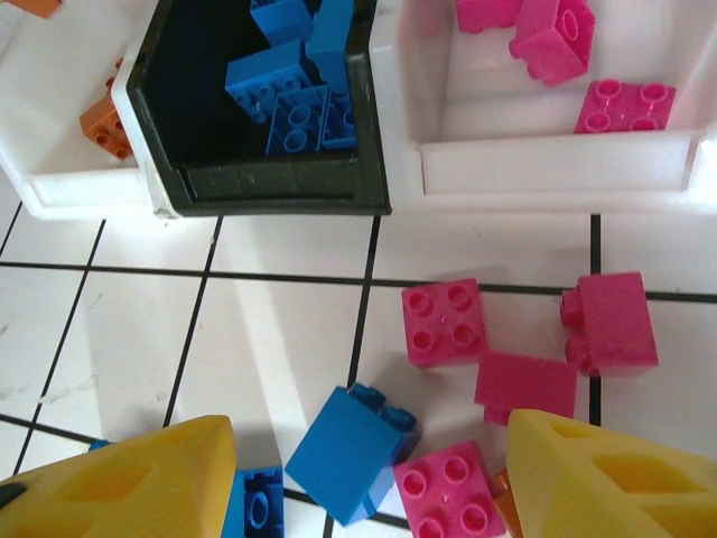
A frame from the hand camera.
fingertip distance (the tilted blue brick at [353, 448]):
3 in.
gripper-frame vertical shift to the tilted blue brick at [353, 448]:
2 in down.
